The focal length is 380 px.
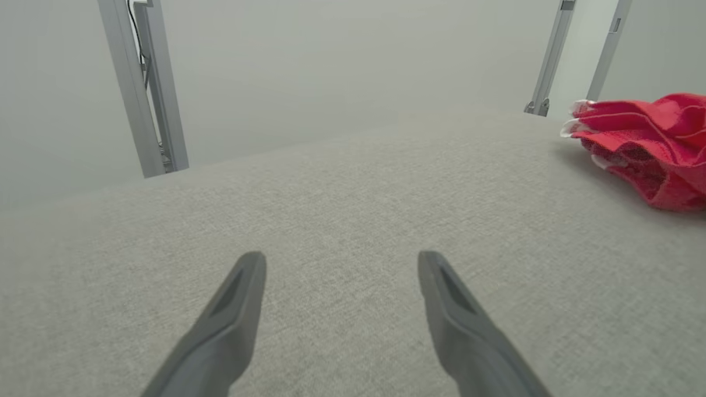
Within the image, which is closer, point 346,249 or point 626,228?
point 346,249

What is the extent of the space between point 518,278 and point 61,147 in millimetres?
536

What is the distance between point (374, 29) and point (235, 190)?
528mm

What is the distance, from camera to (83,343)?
13.9 cm

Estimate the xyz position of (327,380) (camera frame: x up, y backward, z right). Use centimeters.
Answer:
(-6.3, -13.2, -0.9)

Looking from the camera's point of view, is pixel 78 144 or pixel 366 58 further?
pixel 366 58

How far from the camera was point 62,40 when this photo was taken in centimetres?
43.1

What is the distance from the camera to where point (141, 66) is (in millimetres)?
497

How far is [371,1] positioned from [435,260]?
66.4 centimetres

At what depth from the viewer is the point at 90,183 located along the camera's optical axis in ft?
1.66

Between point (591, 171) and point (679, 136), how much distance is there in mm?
67

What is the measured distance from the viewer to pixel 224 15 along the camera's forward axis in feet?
1.75

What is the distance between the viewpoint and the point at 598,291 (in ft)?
0.61

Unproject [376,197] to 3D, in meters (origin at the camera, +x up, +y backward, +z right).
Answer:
(0.000, -0.260, 0.016)

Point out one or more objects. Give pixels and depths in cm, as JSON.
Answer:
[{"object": "frame posts", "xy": [142, 54], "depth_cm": 49.3}]

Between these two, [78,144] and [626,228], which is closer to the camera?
[626,228]

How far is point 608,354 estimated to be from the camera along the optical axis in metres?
0.15

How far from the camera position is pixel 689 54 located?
0.83 m
